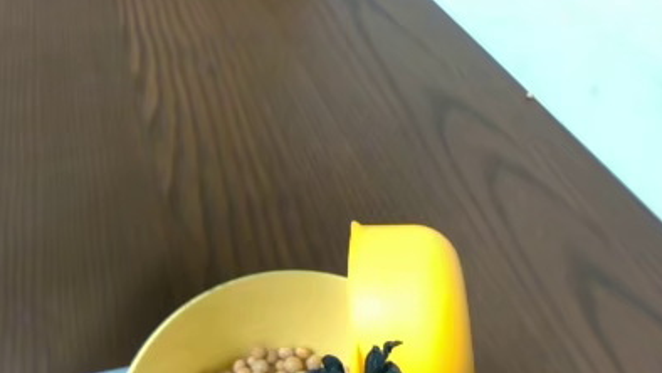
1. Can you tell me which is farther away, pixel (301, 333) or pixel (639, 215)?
pixel (639, 215)
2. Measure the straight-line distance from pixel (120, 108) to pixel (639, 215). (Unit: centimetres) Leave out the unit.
39.8
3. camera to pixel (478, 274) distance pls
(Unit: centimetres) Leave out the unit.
34.1
